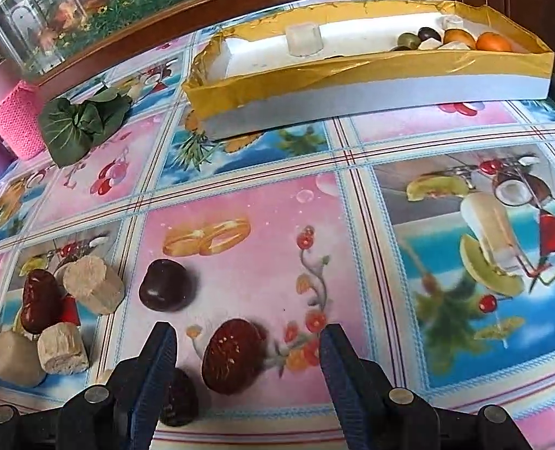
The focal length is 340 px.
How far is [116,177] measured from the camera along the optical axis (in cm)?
25.8

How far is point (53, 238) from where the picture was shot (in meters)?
0.232

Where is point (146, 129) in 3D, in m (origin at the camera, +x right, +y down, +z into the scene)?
(-0.126, -0.095, 0.302)

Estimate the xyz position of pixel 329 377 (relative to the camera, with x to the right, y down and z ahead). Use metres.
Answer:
(0.018, 0.049, 0.101)

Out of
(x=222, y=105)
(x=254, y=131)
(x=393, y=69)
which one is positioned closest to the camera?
(x=393, y=69)

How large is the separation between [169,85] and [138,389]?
1.233 ft

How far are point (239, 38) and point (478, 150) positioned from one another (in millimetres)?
286

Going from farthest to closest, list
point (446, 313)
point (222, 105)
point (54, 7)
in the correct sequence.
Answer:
point (54, 7) → point (222, 105) → point (446, 313)

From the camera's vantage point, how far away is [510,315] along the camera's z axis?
11.7cm

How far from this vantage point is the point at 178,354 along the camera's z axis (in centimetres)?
14.5

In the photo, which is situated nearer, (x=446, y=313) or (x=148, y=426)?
(x=148, y=426)

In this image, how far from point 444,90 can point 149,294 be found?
0.231 m

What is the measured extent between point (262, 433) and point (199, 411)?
3.0 cm

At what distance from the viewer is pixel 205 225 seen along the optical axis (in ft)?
0.637

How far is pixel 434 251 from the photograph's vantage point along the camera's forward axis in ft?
0.482

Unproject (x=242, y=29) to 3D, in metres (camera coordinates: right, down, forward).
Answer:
(-0.034, -0.224, 0.335)

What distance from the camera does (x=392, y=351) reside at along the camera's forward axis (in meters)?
0.124

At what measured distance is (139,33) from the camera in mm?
992

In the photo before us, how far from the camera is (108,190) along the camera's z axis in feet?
0.820

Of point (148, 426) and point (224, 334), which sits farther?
point (224, 334)

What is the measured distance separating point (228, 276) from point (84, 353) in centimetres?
8.8

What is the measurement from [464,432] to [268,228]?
5.47 inches

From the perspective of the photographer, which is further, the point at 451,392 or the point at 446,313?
the point at 446,313
